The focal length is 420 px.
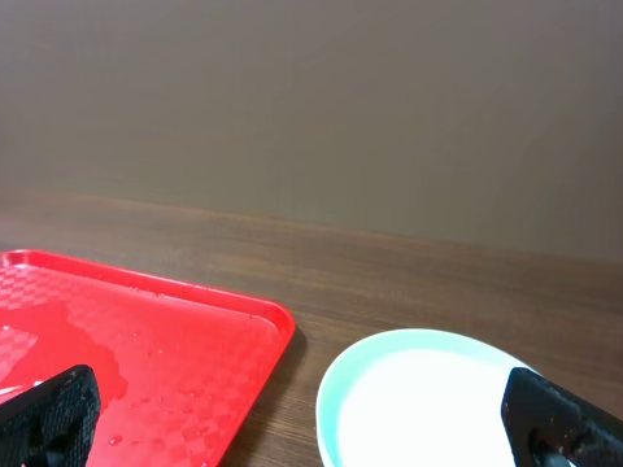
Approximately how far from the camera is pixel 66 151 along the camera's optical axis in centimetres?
73.6

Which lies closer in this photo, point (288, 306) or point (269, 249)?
point (288, 306)

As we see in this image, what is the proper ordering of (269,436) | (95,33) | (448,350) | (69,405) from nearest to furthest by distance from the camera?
(69,405) < (269,436) < (448,350) < (95,33)

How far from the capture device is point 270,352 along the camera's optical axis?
0.384m

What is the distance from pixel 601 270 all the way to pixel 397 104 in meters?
0.341

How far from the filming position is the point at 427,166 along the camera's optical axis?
0.581m

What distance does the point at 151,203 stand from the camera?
2.393 feet

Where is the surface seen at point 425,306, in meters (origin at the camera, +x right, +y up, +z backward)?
(0.124, -0.080, -0.464)

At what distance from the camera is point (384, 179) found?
0.604 m

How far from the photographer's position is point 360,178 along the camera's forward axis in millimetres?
613

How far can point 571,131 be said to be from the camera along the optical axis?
1.699 ft

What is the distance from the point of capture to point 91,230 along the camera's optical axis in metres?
0.622

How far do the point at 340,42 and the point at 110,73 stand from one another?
1.207 ft

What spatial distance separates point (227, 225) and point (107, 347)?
29.8 cm

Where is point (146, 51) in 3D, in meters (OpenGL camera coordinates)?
(-0.247, 0.273, -0.619)

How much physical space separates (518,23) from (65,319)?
59.2cm

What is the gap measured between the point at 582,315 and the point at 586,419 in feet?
1.509

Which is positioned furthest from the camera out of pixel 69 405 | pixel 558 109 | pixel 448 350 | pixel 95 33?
pixel 95 33

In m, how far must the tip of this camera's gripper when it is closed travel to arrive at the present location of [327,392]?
0.235

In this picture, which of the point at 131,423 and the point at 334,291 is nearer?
the point at 131,423

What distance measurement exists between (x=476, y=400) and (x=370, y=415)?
8.8 centimetres

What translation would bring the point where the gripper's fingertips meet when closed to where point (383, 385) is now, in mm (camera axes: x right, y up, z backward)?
(61, -89, -247)

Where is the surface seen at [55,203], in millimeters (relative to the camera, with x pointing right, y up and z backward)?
(-448, 53, -720)

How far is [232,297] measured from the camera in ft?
1.438

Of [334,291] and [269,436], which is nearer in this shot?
[269,436]

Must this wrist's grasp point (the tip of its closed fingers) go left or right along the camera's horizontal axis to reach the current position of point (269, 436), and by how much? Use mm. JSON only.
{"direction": "left", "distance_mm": 28}

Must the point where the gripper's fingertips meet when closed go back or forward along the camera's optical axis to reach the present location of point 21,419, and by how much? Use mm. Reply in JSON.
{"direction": "back", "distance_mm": 27}
